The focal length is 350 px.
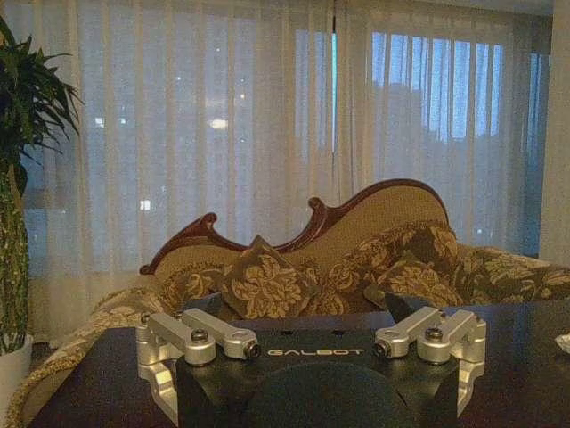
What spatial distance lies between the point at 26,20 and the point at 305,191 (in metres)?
2.00

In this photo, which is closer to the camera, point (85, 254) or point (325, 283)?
point (325, 283)

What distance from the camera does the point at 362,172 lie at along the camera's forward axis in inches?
103.59

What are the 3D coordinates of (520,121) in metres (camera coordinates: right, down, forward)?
(1.878, -0.778, 2.794)

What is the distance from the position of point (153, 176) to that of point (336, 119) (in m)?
1.34

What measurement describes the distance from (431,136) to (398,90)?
440 millimetres

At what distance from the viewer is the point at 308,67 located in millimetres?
2456

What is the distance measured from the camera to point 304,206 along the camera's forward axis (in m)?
2.54

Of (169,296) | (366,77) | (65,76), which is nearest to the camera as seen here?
(169,296)

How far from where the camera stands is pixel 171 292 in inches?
59.56

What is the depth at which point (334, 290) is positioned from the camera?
1.65m

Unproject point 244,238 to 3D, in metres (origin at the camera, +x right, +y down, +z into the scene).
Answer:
(-0.296, 0.140, 2.487)

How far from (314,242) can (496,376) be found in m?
1.49

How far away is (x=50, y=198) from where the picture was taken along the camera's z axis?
7.227 feet

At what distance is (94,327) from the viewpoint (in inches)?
42.85

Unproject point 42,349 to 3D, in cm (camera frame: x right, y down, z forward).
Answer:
(-155.1, 82.8, 221.3)

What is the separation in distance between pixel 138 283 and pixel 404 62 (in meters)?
2.38

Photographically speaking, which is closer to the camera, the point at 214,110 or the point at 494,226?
the point at 214,110

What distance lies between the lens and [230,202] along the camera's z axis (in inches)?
96.45

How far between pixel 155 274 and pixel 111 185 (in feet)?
2.92

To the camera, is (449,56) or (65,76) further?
(449,56)

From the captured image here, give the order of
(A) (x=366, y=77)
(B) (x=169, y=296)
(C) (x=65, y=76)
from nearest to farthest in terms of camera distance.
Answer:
(B) (x=169, y=296), (C) (x=65, y=76), (A) (x=366, y=77)

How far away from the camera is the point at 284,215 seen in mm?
2530
